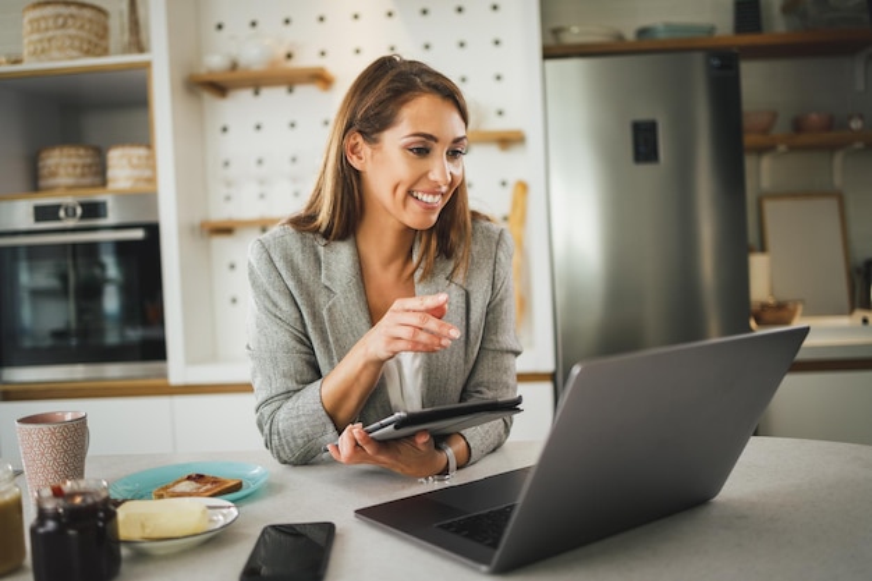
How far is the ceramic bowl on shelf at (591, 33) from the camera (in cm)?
307.6
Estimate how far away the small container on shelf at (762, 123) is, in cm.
322.9
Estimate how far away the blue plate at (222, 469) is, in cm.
118.4
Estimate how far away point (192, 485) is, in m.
1.081
